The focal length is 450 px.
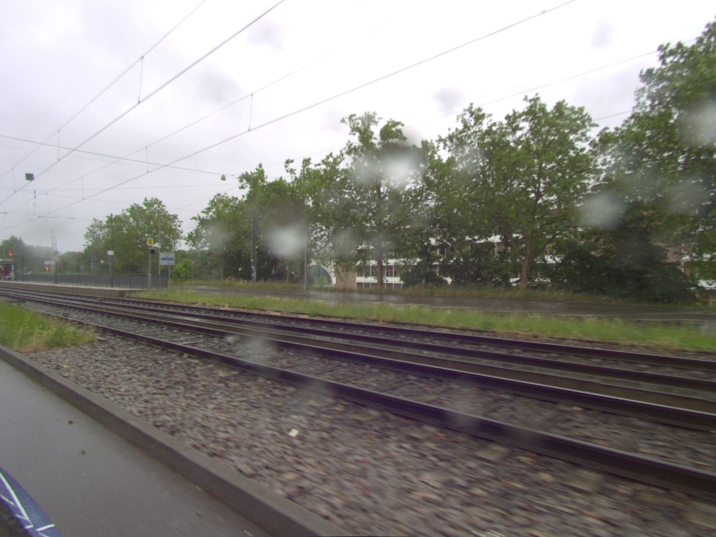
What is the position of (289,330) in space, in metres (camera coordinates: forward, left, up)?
(10.58, 1.62, -1.43)

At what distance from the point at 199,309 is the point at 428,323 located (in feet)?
31.9

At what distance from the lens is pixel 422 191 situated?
31437 millimetres

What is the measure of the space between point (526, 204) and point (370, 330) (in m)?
16.5

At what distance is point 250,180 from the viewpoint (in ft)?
144

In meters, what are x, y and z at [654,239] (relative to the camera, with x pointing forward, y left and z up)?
(23.04, -15.44, 1.46)

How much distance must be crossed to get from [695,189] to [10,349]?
76.2 feet

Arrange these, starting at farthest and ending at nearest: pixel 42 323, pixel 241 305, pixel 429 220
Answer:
1. pixel 429 220
2. pixel 241 305
3. pixel 42 323

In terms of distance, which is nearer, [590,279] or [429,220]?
[590,279]

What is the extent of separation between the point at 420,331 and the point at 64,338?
7.19 meters

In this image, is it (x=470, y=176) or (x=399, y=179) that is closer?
(x=470, y=176)

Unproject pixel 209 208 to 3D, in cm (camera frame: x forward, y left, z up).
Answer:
(5271, 1753, 690)

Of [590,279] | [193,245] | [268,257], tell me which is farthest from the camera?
[268,257]

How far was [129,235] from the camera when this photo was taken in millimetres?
62977

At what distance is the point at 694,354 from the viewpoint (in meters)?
7.37

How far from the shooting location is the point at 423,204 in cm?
3636

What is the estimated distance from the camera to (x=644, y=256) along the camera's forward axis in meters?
24.4

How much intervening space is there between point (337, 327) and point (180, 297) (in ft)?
43.6

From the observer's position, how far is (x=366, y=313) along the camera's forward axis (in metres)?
13.1

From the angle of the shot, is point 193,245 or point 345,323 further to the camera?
point 193,245

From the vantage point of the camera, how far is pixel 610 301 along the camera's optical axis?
2454 centimetres

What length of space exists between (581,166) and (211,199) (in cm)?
3958

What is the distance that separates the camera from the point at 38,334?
8.44m
